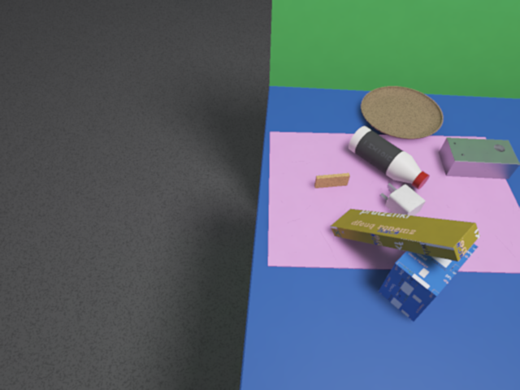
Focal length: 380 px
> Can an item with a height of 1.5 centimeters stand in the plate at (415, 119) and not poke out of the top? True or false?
false
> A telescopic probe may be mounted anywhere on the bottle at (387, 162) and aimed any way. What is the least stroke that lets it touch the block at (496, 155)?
5.4 centimeters
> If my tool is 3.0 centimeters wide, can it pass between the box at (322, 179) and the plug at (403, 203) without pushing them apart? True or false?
true
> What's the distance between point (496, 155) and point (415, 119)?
17.1 centimeters
